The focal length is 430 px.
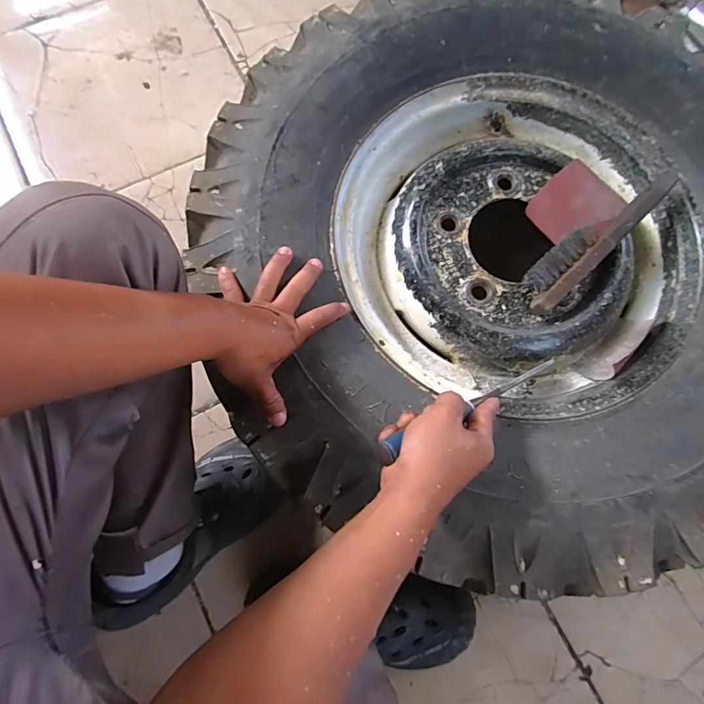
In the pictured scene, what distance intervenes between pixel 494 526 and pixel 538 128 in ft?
1.709

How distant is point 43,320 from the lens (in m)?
0.236

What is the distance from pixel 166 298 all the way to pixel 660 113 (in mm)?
619

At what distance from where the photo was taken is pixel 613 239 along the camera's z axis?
471 mm

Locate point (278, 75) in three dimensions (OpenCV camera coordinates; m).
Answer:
(-0.090, -0.343, 0.529)

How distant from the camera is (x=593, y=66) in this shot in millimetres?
530

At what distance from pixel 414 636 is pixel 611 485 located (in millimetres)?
297

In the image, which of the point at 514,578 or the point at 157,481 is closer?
the point at 514,578

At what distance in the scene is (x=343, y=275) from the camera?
48.8 cm

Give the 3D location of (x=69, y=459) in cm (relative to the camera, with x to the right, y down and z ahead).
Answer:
(-19.6, 7.4, 30.9)

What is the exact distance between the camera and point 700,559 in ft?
1.298

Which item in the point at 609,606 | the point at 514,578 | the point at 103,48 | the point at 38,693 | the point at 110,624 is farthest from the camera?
the point at 103,48

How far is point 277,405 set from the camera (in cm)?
42.1

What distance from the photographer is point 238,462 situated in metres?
0.572

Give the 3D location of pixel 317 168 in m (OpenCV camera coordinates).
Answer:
(-0.040, -0.215, 0.501)

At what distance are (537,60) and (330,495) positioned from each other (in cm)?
59.0

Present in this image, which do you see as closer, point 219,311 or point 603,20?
point 219,311

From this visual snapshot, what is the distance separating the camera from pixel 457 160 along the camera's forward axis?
1.736ft

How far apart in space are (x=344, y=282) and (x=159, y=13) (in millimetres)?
726

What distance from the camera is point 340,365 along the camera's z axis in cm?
43.7

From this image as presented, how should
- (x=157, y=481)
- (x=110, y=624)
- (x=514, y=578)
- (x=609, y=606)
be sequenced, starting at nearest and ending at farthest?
(x=514, y=578), (x=157, y=481), (x=110, y=624), (x=609, y=606)

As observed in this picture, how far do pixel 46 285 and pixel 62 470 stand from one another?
0.134m

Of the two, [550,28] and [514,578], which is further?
[550,28]
